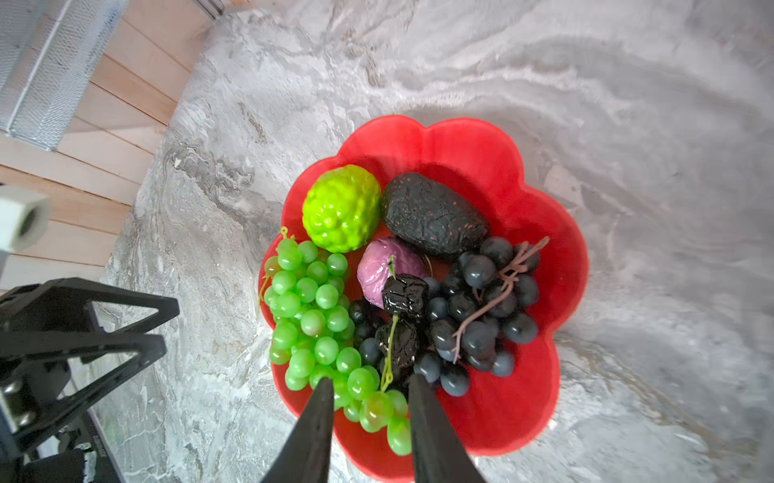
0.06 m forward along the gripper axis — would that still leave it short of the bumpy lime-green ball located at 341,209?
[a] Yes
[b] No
[a]
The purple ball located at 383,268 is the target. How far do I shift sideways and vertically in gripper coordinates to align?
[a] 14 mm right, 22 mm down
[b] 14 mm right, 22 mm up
[a]
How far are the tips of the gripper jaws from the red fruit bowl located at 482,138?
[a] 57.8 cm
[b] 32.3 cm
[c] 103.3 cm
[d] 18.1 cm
[d]
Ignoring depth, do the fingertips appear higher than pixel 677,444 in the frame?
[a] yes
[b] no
[a]
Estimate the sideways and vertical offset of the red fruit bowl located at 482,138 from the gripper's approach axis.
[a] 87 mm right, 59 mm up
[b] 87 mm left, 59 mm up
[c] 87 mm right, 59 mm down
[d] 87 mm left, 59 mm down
[a]
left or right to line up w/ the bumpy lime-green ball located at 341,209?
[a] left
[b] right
[a]
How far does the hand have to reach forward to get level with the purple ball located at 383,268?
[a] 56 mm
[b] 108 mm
[b]
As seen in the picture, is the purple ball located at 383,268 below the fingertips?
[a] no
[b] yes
[a]
